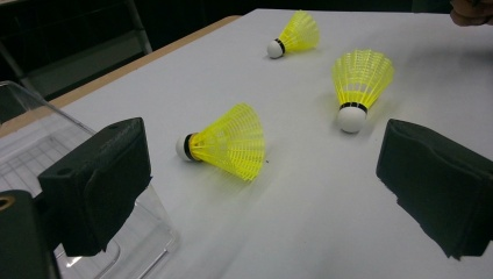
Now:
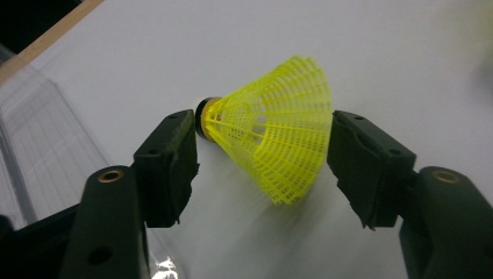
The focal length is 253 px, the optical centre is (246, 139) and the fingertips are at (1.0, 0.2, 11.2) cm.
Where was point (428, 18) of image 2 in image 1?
[308, 102]
